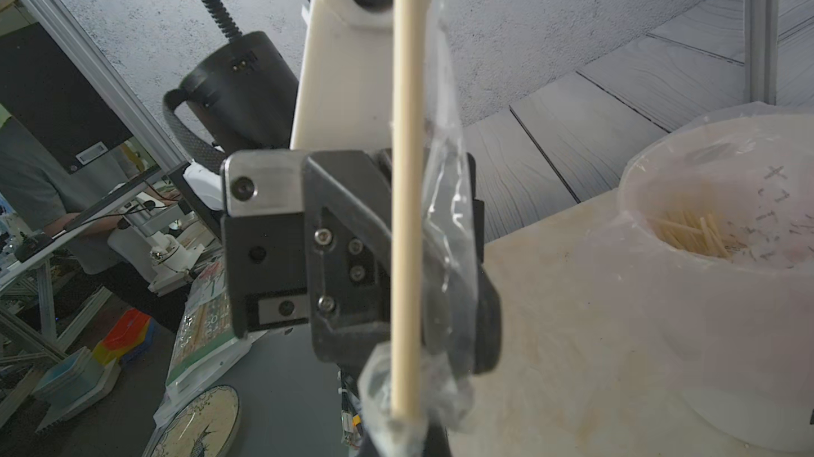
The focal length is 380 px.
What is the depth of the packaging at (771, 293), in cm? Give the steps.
Physical span: about 22.6 cm
Endpoints: (756, 393), (801, 110)
Span in the image = sqrt((801 - 756)^2 + (393 - 110)^2) = 287 px
Depth = focal length * physical span / span in the image = 380 * 22.6 / 287 = 29.9 cm
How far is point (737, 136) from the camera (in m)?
0.351
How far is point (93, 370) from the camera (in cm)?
214.6
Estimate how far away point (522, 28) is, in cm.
61.2
